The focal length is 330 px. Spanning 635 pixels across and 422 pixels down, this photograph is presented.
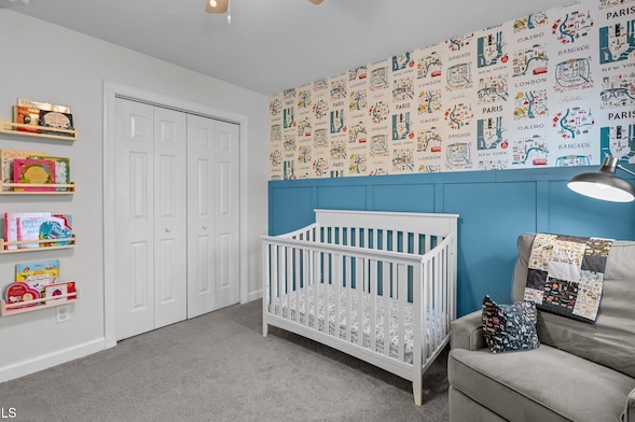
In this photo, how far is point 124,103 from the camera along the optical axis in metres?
2.65

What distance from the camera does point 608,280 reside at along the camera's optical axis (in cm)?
156

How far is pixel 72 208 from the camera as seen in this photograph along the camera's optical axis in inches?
92.8

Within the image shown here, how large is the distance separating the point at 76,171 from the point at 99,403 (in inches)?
59.9

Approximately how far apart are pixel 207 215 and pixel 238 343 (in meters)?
1.27

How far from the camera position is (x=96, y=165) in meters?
2.46

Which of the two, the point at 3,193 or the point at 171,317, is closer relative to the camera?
the point at 3,193

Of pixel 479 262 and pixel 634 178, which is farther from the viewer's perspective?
pixel 479 262

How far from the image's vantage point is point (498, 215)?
2.22 m

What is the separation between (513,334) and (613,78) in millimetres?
1577

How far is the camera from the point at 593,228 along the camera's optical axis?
189cm

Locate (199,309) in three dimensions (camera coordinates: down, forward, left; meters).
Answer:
(0.95, 3.22, 1.13)

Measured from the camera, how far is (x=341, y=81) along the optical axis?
3076mm

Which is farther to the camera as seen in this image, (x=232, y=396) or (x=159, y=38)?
(x=159, y=38)

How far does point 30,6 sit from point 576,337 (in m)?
3.60

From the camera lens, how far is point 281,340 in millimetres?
2649

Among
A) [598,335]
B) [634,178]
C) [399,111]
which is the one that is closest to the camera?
[598,335]

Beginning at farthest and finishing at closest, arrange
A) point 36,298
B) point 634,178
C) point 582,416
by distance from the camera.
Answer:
point 36,298 → point 634,178 → point 582,416

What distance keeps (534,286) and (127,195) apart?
2.92m

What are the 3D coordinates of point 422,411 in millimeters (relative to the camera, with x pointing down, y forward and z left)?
(1069, 1754, -559)

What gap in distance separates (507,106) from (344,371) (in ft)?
6.82

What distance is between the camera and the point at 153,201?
286 centimetres

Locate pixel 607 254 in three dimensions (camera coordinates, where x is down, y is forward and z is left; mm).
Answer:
(216, 1593, -1438)
